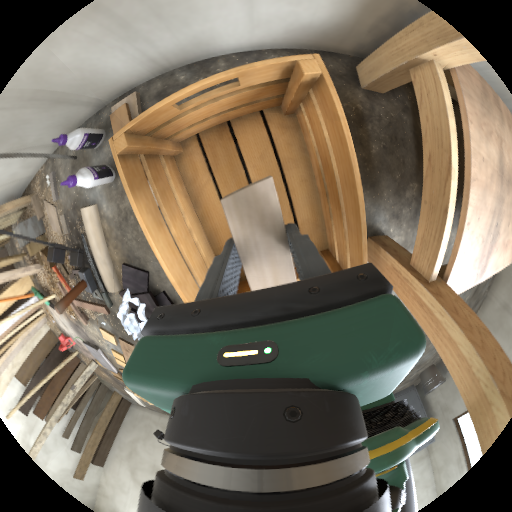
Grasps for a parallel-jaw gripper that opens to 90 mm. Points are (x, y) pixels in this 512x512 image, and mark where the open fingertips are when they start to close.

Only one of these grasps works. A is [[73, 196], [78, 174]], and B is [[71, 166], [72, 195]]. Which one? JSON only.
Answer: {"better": "B", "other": "misses"}

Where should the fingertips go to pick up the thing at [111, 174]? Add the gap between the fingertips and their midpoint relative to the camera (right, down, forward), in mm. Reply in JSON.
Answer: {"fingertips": [[69, 194], [76, 170]], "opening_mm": 67, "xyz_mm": [-415, -166, 237]}

